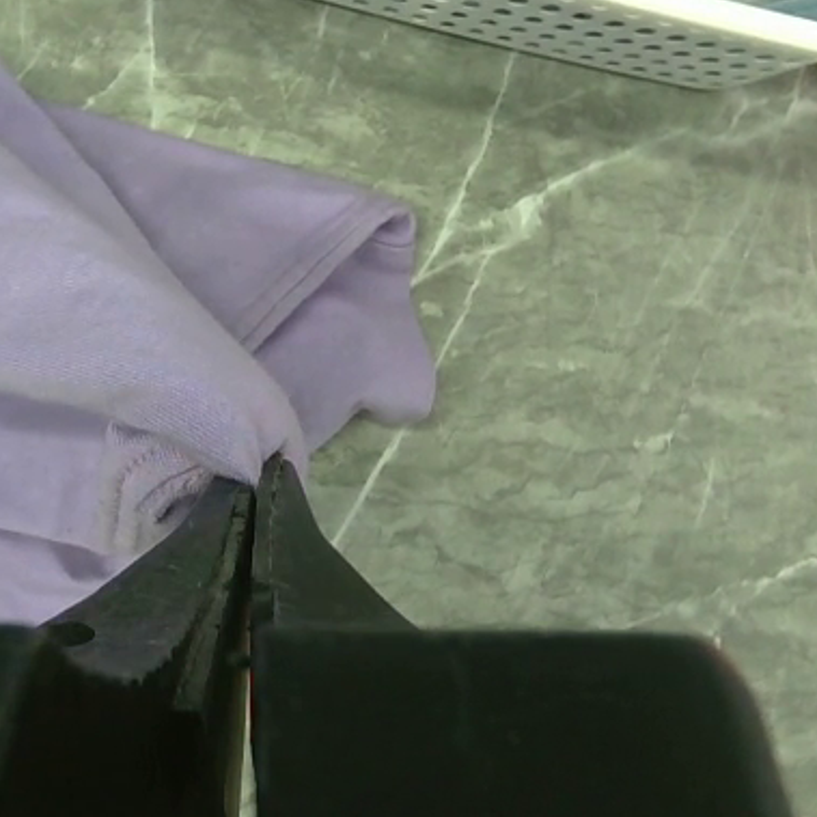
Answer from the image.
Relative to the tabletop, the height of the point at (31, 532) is 0.034 meters.
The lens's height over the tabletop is 0.303 meters.
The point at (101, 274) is 0.106 meters above the tabletop.
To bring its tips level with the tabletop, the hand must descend 0.154 meters.
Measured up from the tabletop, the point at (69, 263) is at 0.101 meters.
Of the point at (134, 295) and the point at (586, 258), the point at (134, 295) is higher.
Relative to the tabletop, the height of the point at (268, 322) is 0.018 meters.
